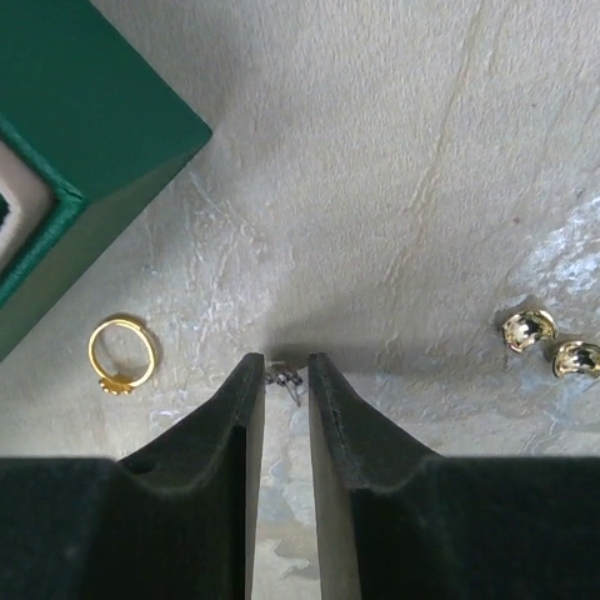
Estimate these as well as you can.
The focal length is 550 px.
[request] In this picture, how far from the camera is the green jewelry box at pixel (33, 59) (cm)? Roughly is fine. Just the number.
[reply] 9
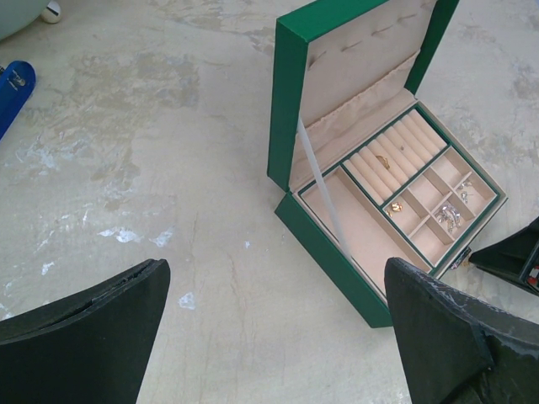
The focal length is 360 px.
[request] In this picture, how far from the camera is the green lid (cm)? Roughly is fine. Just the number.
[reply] 32
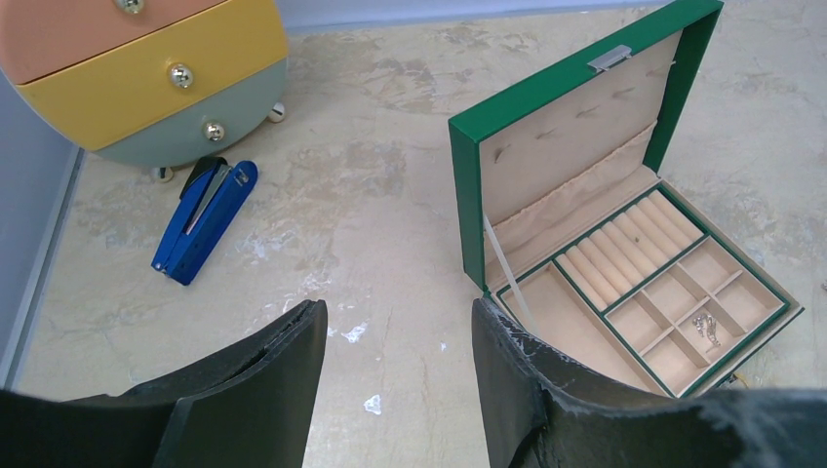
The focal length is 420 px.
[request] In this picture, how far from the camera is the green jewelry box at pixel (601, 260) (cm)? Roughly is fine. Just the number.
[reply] 39
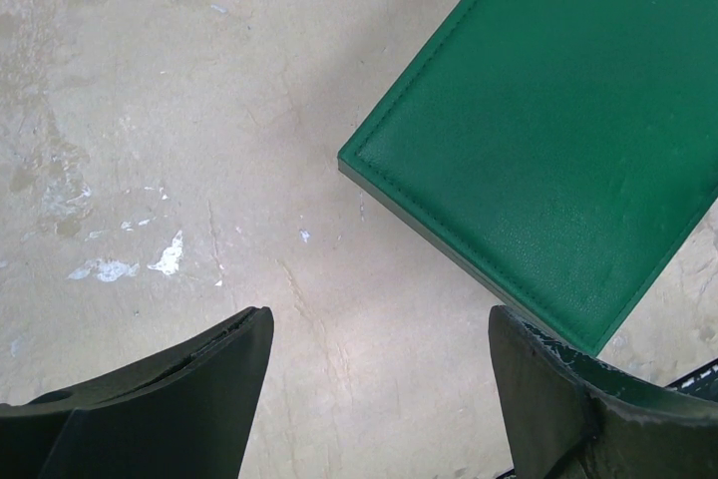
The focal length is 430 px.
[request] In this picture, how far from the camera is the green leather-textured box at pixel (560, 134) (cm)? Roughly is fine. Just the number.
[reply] 21
